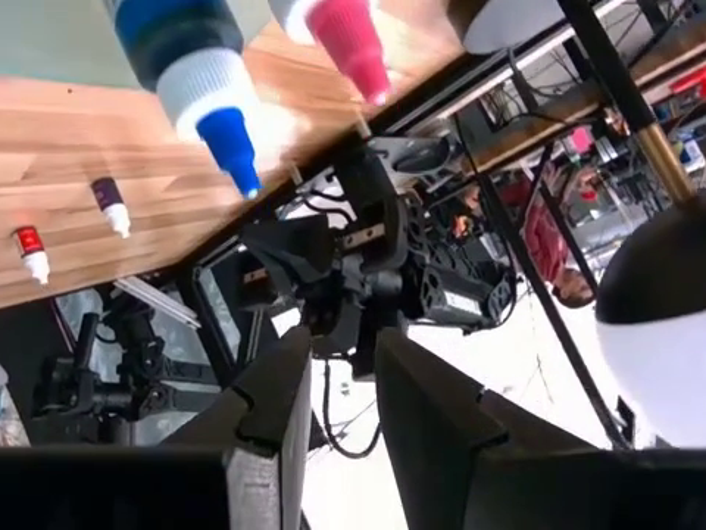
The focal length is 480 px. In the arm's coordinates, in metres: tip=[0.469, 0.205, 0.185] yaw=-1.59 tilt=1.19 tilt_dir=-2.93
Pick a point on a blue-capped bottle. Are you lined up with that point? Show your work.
Blue-capped bottle: at (180, 37)
Going straight down, the gripper lands: above the picture
Gap right in the picture ≈ 0.002 m
Gap up in the picture ≈ -0.013 m
Picture right, in the arm's axes = (cos(yaw), sin(yaw)) = (cos(-1.59), sin(-1.59)) = (-0.019, -1.000)
Picture up, in the arm's axes = (-sin(yaw), cos(yaw)) = (1.000, -0.019)
Move = gap right × picture right + gap up × picture up = 0.002 × (-0.019, -1.000) + (-0.013) × (1.000, -0.019) = (-0.013, -0.002) m
Goal = tip + move = (0.469, 0.205) + (-0.013, -0.002) = (0.456, 0.203) m
Length of the move = √((-0.013)² + (-0.002)²) = 0.013 m
Lined up (within 0.02 m)? 0.013 < 0.02, so yes
